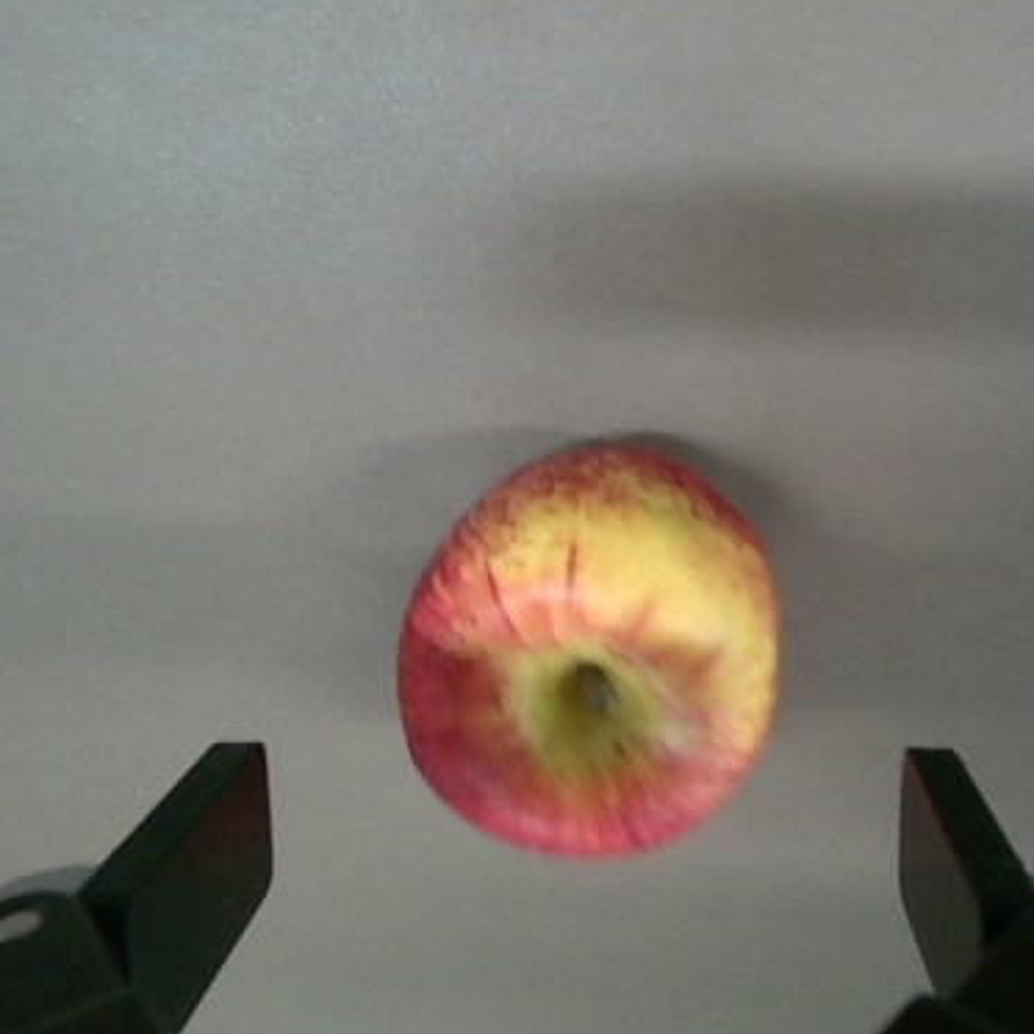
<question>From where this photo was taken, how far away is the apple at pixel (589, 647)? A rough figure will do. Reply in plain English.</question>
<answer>The apple at pixel (589, 647) lies at roughly 0.18 metres from the camera.</answer>
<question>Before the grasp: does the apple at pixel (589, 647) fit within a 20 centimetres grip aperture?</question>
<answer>Yes</answer>
